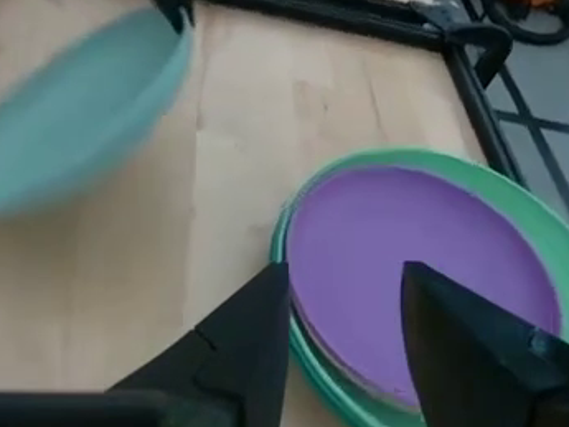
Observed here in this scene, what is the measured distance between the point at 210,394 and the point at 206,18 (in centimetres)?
57.3

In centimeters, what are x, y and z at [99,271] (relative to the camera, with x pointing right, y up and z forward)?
(-12.4, -3.8, 36.0)

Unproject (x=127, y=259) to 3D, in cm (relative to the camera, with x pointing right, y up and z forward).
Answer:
(-10.8, -3.2, 37.1)

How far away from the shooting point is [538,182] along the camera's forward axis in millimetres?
2003

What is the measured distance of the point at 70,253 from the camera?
361 mm

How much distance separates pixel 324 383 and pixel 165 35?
25.5cm

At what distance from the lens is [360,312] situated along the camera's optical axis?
34.4cm

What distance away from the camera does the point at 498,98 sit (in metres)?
2.31

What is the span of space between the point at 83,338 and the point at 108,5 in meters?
0.36

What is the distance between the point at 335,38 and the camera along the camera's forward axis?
621 millimetres

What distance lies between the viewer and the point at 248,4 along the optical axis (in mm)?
599

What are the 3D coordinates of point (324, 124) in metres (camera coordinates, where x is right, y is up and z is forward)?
(0.039, 0.087, 0.519)

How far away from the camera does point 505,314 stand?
79mm

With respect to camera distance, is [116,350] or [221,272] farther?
[221,272]

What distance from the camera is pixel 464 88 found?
2.018 ft

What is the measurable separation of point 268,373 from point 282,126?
438 mm

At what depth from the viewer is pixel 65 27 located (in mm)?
503

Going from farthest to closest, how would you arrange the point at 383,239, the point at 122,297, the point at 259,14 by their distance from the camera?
the point at 259,14
the point at 383,239
the point at 122,297

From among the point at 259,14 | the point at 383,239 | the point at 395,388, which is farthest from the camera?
the point at 259,14

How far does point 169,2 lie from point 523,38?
2.83 meters

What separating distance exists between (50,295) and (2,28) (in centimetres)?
28.2

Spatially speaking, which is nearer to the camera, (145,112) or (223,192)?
(145,112)
